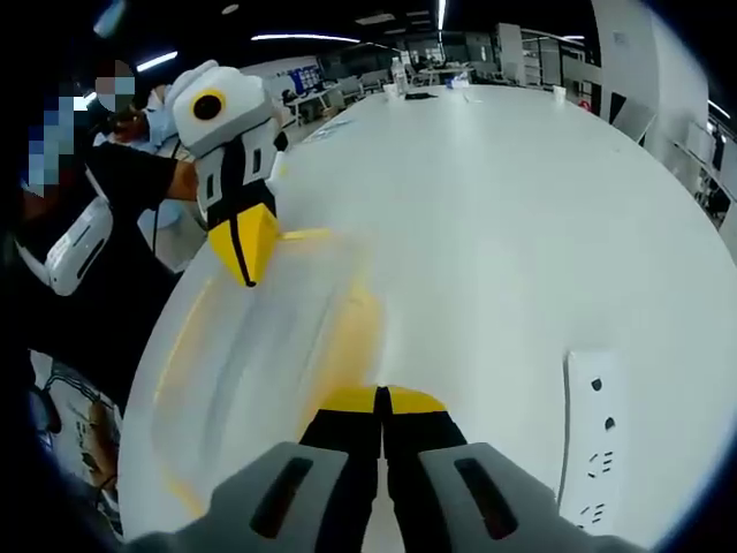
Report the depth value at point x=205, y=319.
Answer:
~0.264 metres
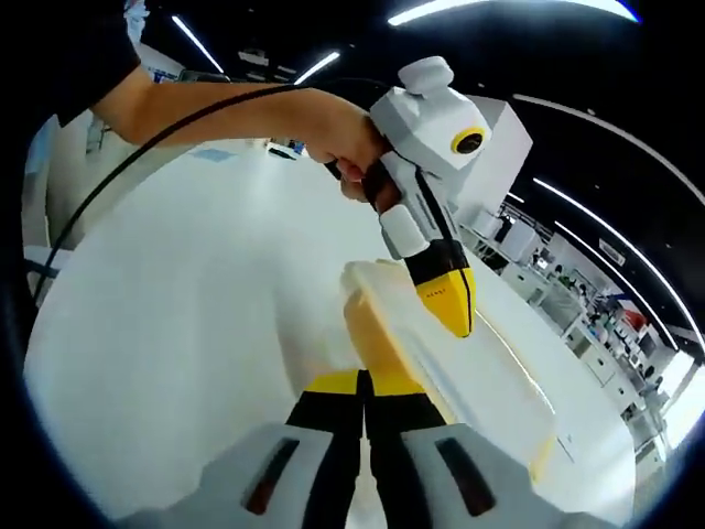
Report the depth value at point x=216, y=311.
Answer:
~0.177 metres
